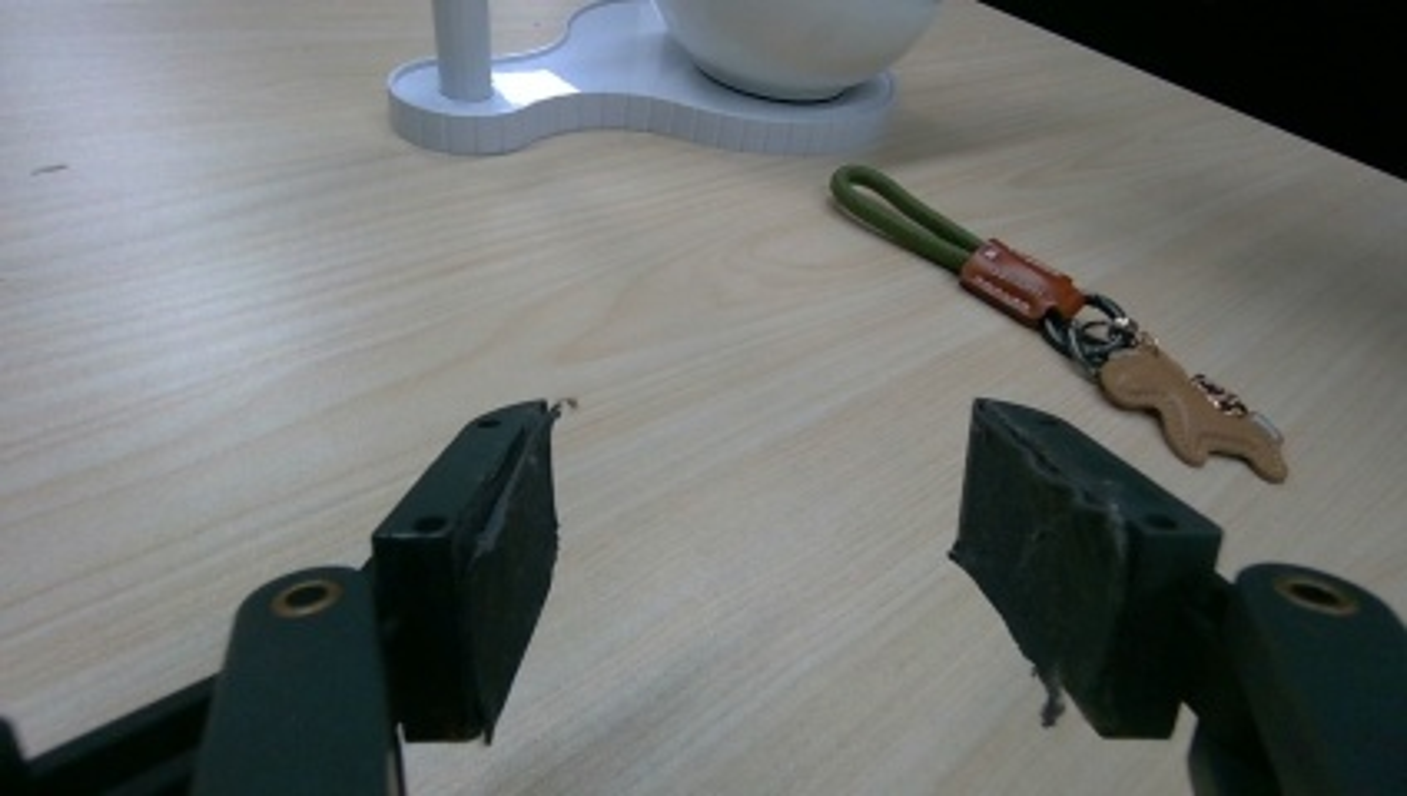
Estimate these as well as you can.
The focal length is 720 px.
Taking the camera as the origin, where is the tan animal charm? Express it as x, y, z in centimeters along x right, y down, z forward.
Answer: (15.3, 0.7, 21.6)
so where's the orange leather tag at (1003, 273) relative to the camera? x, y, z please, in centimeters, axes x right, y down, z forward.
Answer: (10.4, -4.4, 25.0)
